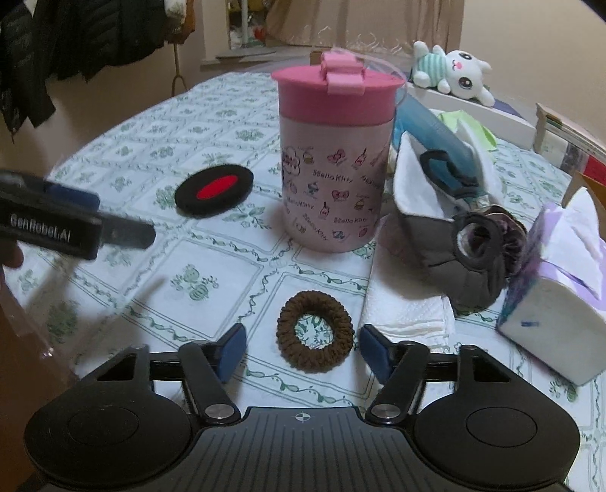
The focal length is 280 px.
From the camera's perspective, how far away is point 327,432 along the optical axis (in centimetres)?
5.1

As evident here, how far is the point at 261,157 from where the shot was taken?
0.338 m

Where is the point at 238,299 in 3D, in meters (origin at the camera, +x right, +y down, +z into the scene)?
(-0.045, 0.027, 0.196)

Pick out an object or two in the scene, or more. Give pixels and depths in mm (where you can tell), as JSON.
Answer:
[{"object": "grey slipper", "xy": [455, 250], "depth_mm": 157}, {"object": "tissue pack", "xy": [561, 303]}, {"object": "brown knitted hair scrunchie", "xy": [316, 299], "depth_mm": 182}, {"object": "tall pink Hello Kitty cup", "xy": [333, 170], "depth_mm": 181}, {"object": "folded paper towel", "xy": [405, 310], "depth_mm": 160}, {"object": "green-patterned tablecloth", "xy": [212, 265], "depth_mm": 217}]

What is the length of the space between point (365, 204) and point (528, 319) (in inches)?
5.76

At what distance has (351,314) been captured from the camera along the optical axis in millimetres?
189

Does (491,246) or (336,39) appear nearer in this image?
(491,246)

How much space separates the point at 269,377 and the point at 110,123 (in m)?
1.534

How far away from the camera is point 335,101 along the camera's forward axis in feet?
0.477

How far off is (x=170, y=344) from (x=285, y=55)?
1666 mm

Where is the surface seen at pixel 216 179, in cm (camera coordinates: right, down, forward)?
(-9.0, -8.6, 28.0)

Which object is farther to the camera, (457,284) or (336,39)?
(336,39)

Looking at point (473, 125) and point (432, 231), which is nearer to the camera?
point (432, 231)

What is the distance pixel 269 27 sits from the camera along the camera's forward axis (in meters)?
1.706

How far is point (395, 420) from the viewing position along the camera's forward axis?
0.177 feet

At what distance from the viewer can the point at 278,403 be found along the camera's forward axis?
145mm

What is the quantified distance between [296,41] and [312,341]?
241.8cm

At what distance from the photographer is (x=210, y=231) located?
244 millimetres
